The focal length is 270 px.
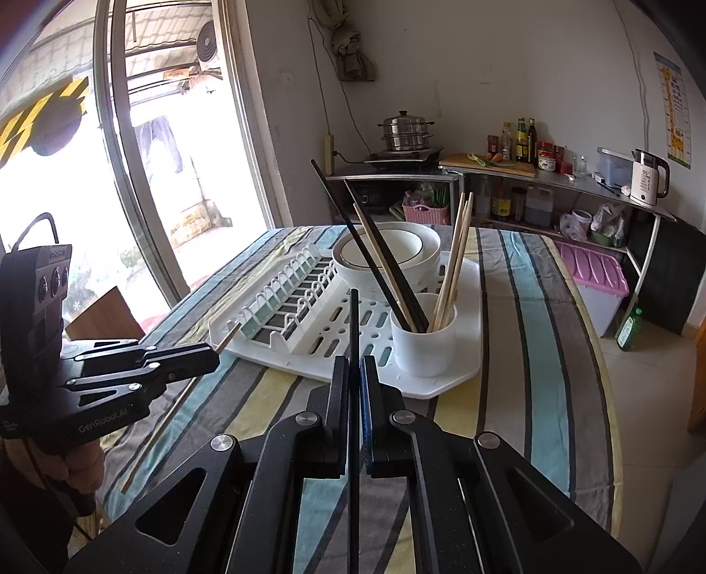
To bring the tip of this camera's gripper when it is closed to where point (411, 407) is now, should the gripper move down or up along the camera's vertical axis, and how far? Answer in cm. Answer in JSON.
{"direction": "down", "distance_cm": 7.5}

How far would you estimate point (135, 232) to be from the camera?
792 millimetres

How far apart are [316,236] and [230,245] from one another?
8.016ft

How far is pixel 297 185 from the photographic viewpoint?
1279 mm

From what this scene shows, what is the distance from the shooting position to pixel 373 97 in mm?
1377

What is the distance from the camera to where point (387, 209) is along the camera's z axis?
1.42m

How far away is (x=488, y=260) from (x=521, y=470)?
453 mm

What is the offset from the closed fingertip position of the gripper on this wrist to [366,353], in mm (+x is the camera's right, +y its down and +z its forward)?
(17, 30, 186)

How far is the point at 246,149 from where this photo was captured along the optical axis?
1126 millimetres

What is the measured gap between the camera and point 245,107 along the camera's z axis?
3.221ft

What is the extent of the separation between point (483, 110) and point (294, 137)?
40.83 inches

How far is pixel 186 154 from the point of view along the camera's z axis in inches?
86.11

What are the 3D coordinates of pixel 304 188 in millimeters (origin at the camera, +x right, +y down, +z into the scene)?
(-239, -558, 1322)

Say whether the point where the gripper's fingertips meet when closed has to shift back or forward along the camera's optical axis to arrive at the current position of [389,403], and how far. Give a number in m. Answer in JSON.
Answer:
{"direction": "back", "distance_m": 0.040}

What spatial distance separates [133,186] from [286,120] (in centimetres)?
76.8

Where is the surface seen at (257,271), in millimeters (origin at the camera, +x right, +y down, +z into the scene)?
(-198, -52, 554)

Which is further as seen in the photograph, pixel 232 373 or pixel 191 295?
pixel 191 295

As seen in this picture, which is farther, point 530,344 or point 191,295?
point 191,295

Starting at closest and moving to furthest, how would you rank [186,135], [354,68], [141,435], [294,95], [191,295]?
[141,435]
[191,295]
[294,95]
[354,68]
[186,135]

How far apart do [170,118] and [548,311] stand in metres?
3.24

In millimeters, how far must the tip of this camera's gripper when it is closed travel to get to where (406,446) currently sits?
61

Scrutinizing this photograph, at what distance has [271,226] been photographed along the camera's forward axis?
4.470ft

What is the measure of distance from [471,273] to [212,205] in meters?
3.62

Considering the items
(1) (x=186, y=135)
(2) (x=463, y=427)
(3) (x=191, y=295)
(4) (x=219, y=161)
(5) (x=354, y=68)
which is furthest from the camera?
(4) (x=219, y=161)

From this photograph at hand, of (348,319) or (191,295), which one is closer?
(348,319)

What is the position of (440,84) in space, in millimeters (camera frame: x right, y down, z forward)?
(513, -1210, 1140)

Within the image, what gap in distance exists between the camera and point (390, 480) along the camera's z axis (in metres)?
0.19
